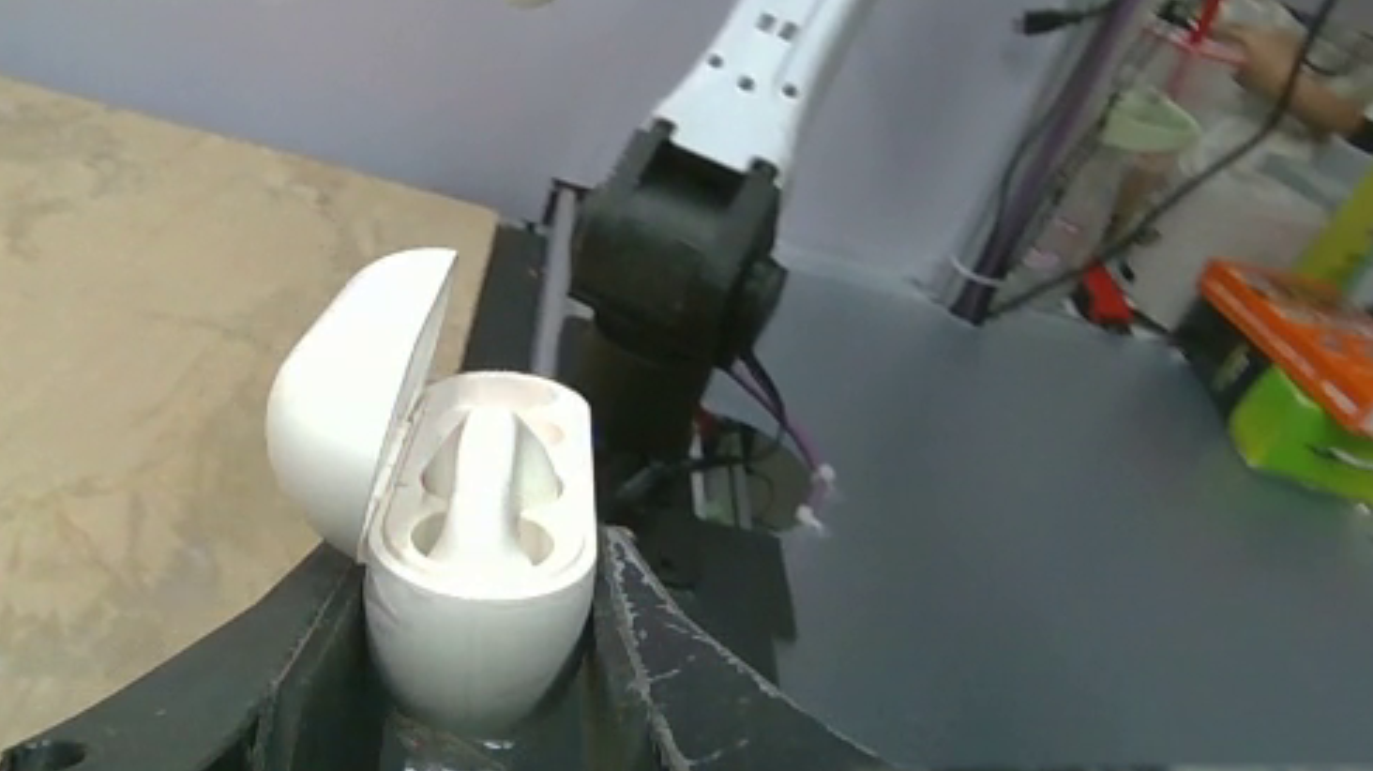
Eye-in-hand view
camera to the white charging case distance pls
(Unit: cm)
11.9 centimetres

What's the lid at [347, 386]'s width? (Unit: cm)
1.4 centimetres

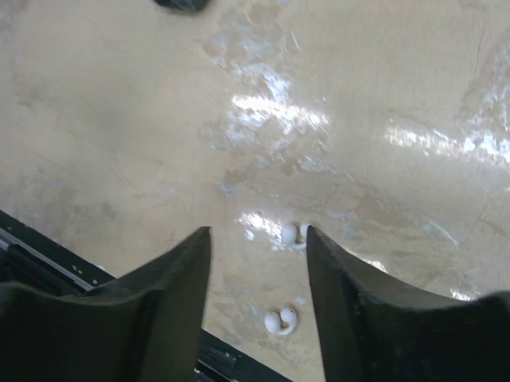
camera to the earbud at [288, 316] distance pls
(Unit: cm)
26.5 centimetres

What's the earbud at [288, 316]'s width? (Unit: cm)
2.9 centimetres

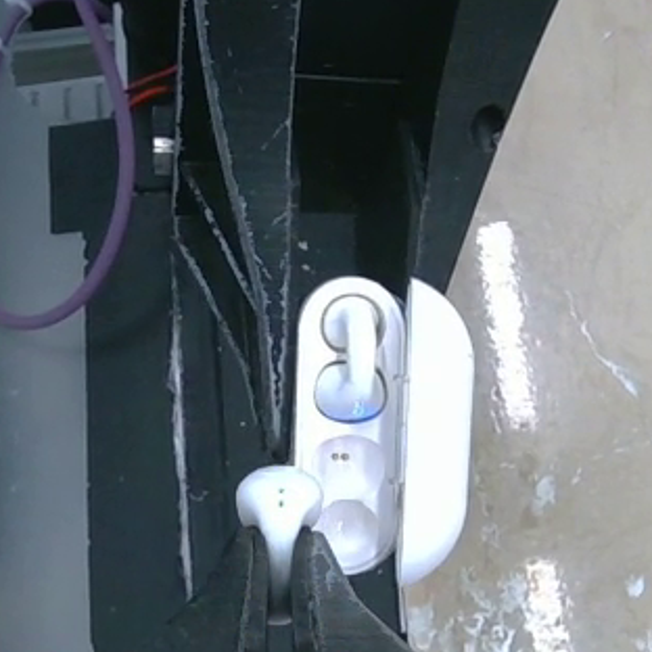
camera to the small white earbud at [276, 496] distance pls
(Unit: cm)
14.2 centimetres

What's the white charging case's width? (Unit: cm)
3.7 centimetres

